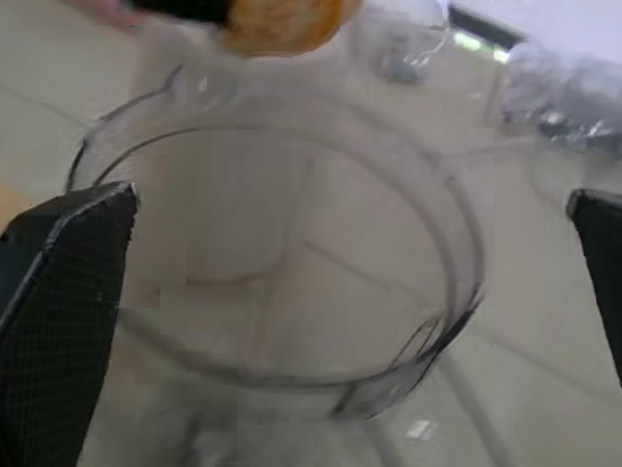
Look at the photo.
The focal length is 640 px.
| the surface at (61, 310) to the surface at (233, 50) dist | 10.5 centimeters. |
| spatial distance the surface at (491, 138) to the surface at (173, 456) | 41.2 centimeters. |
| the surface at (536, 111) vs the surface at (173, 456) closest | The surface at (173, 456). |
